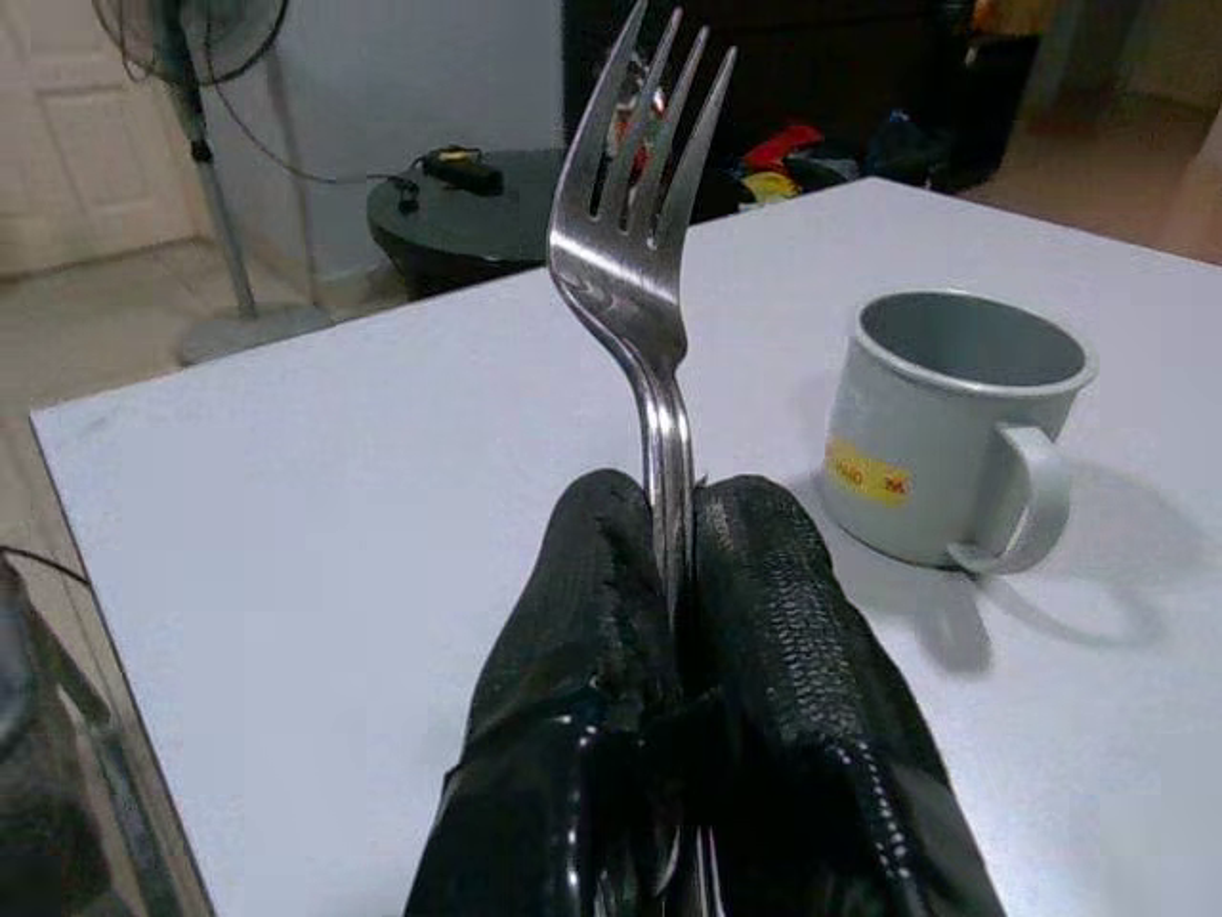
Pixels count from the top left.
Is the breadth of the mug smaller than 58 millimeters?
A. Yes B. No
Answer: B
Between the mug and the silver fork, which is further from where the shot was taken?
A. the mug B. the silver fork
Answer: A
